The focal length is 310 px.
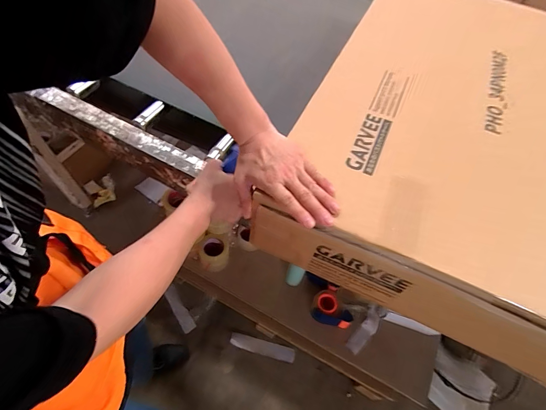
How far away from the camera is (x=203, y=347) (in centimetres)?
117.7

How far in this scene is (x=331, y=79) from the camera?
3.179ft

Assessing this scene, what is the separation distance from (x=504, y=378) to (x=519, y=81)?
110.3cm

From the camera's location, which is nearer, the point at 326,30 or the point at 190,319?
the point at 326,30

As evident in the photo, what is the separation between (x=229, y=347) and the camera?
3.878ft

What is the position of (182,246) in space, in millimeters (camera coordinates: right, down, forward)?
(-121, 55, 416)

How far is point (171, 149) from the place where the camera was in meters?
0.667

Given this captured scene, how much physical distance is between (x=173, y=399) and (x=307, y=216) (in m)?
1.014

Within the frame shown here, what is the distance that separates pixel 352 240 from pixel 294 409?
954mm

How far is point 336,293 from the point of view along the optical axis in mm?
1172

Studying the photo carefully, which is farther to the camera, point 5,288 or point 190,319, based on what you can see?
point 190,319

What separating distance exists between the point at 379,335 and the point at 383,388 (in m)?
0.162

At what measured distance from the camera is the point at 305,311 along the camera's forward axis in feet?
3.781

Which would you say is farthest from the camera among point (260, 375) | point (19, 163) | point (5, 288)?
point (260, 375)

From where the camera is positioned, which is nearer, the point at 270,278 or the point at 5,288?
the point at 5,288

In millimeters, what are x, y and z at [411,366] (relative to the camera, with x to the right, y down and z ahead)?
(465, 540, 1046)

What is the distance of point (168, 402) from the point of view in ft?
3.490

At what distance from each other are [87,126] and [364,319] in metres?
1.055

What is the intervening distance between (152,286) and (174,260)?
0.043 metres

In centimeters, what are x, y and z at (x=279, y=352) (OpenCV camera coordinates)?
(2.5, 56.0, 118.4)

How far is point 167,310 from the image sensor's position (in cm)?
123.5

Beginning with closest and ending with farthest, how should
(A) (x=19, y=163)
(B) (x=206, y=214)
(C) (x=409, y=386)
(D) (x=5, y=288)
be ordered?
1. (D) (x=5, y=288)
2. (A) (x=19, y=163)
3. (B) (x=206, y=214)
4. (C) (x=409, y=386)

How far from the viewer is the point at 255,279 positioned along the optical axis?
3.974 feet
